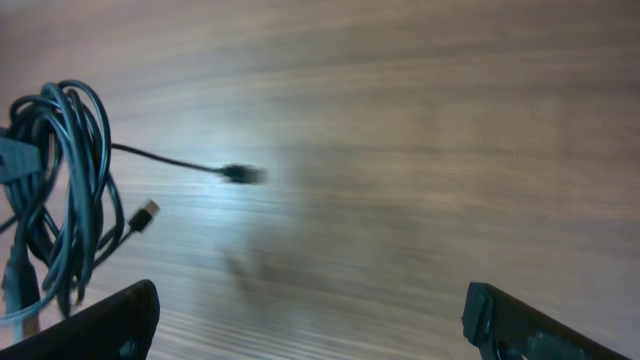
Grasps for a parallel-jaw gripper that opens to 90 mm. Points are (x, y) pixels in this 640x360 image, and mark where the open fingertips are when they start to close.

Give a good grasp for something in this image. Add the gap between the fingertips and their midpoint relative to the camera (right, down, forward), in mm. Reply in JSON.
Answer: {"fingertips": [[136, 208], [153, 230]], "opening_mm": 42, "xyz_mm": [-202, 47, 378]}

